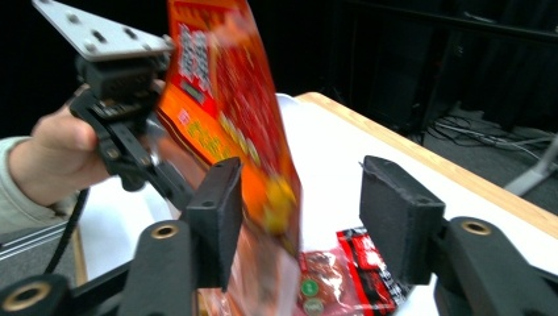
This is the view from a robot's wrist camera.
Of the point at [26, 224] and the point at [78, 254], which one is farther from the camera?
[A] the point at [26, 224] [B] the point at [78, 254]
Answer: [B] the point at [78, 254]
Of the point at [345, 112] and the point at [157, 167], which one is farther from the camera?
[A] the point at [157, 167] [B] the point at [345, 112]
Answer: [B] the point at [345, 112]
Of the point at [350, 186] and the point at [357, 283], which one is farther from the camera?
[A] the point at [350, 186] [B] the point at [357, 283]
Answer: [A] the point at [350, 186]
How far away from the viewer does the point at [544, 19] sit?
[A] 38.7 cm [B] 251.4 cm [C] 72.2 cm [D] 134.7 cm
Answer: [D] 134.7 cm
I want to know how far the point at [350, 186] is from the point at [345, 112].
[A] 27.5 cm [B] 41.1 cm
Answer: [A] 27.5 cm
Estimate the real-world distance between the point at [157, 167] and the point at [544, 19].
[A] 105.6 cm [B] 33.2 cm [C] 59.2 cm [D] 188.2 cm
Answer: [D] 188.2 cm
